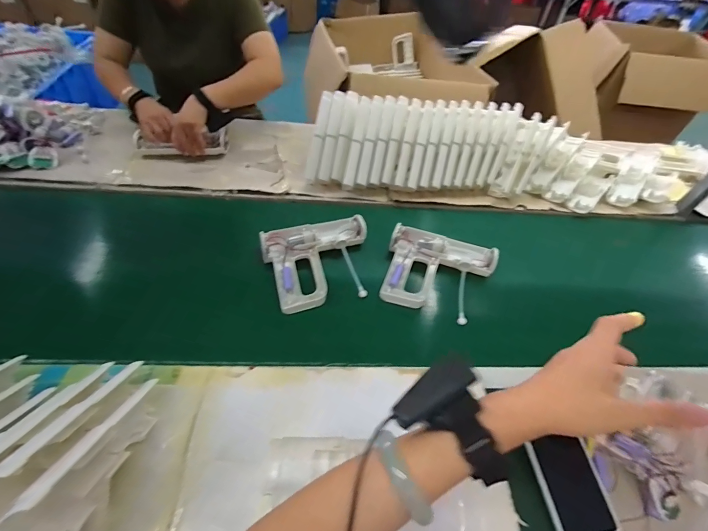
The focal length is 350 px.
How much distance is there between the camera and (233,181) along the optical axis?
97.1 centimetres

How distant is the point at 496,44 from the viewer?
51.09 inches

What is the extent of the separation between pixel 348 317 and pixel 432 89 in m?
0.777

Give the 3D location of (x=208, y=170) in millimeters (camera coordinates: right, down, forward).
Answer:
(-377, -245, 903)

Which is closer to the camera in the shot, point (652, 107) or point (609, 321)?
point (609, 321)

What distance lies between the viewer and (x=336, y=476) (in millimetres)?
265

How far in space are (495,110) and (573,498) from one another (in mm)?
792

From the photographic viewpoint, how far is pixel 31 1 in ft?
4.905

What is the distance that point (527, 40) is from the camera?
133.9 centimetres

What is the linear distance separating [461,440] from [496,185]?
754mm

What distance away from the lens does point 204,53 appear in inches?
41.10

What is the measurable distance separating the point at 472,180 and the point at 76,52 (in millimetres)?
1269

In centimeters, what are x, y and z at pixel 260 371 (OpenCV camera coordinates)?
(-14.6, 16.7, 54.8)

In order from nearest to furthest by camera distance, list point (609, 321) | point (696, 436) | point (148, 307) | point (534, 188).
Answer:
point (609, 321) < point (696, 436) < point (534, 188) < point (148, 307)

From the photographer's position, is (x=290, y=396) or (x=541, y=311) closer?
(x=290, y=396)

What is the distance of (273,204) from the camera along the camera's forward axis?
32.62 inches

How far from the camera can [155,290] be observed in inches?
38.80

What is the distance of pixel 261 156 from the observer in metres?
0.988

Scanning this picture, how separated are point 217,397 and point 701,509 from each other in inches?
26.50

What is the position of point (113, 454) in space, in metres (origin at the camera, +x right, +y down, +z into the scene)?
(-0.272, 0.214, 0.395)

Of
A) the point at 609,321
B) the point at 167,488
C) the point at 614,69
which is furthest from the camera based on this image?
the point at 614,69

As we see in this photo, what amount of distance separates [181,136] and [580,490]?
99.6 cm

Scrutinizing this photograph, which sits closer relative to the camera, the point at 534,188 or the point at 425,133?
the point at 425,133
